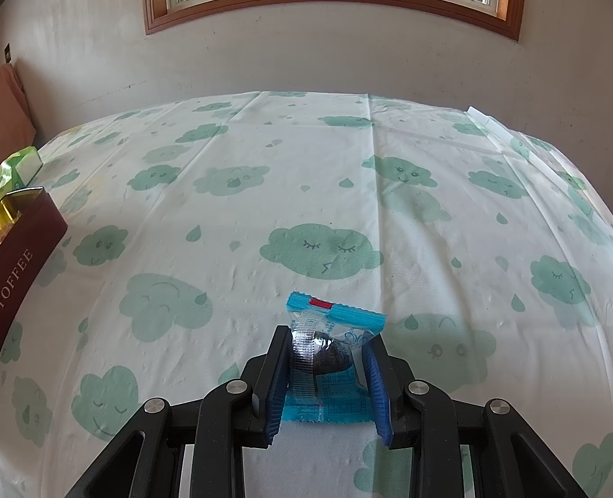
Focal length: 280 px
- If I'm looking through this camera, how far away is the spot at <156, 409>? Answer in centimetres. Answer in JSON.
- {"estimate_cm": 6.2}
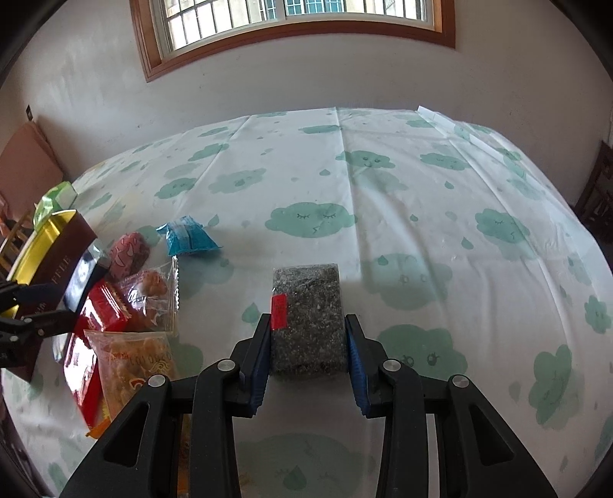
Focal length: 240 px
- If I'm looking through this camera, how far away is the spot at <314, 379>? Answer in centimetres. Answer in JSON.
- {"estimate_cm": 11.4}
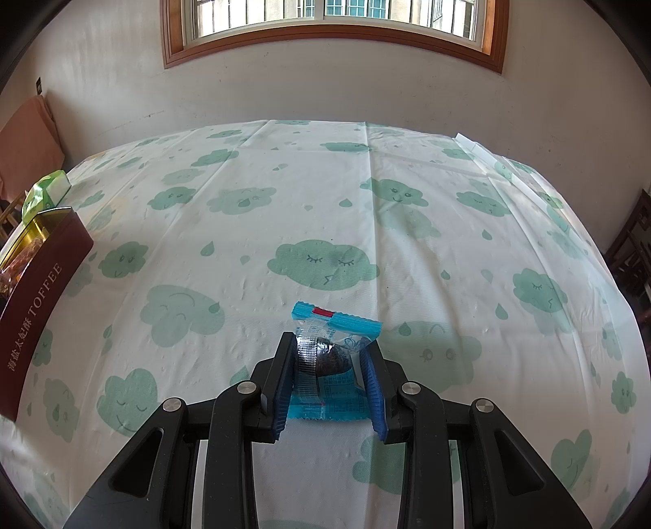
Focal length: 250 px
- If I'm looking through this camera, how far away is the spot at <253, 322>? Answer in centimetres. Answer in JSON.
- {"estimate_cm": 14.0}
